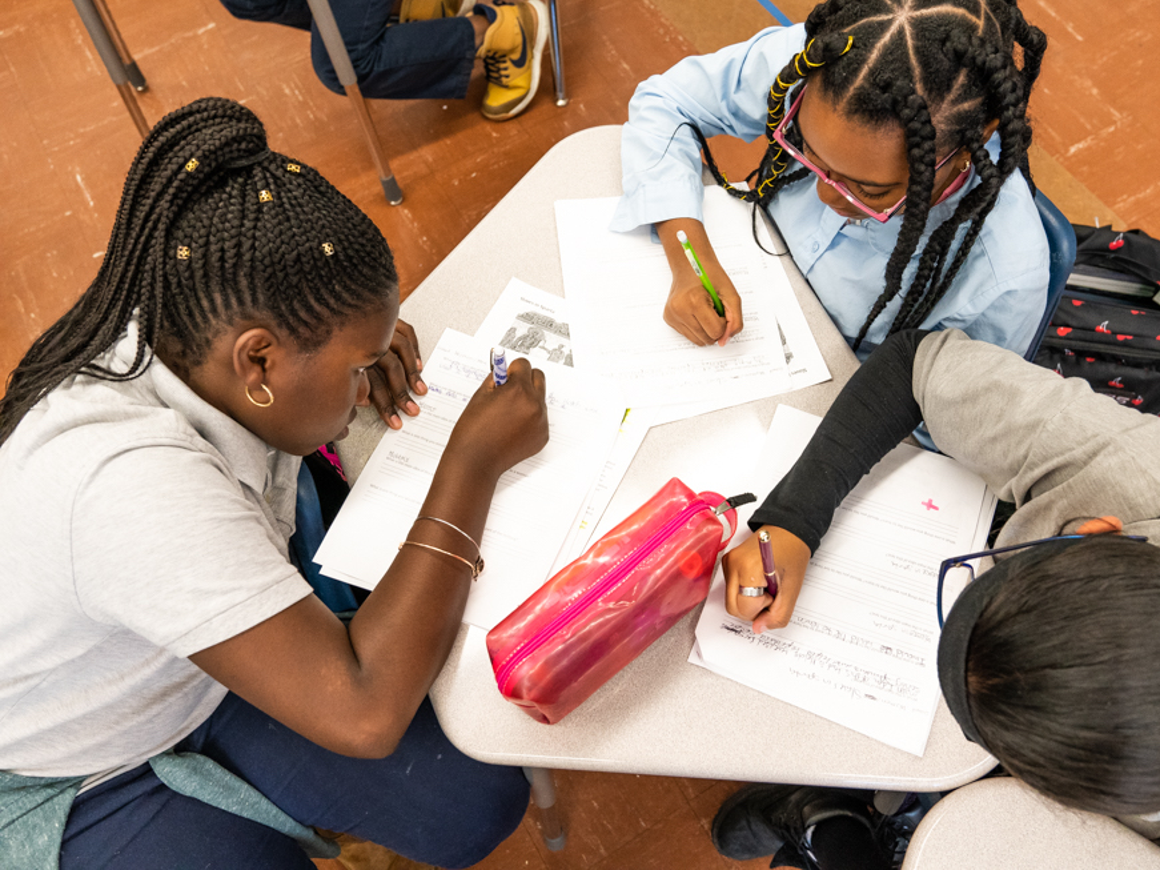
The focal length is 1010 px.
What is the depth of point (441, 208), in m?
1.692
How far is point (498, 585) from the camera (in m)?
0.806
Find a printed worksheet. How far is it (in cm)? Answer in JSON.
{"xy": [858, 594], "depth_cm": 82.0}
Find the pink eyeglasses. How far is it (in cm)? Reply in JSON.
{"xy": [841, 185], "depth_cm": 89.3}
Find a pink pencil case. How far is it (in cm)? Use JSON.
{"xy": [611, 601], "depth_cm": 73.4}
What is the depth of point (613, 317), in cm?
93.8
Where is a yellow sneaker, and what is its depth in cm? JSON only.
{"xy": [513, 56], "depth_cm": 174.1}
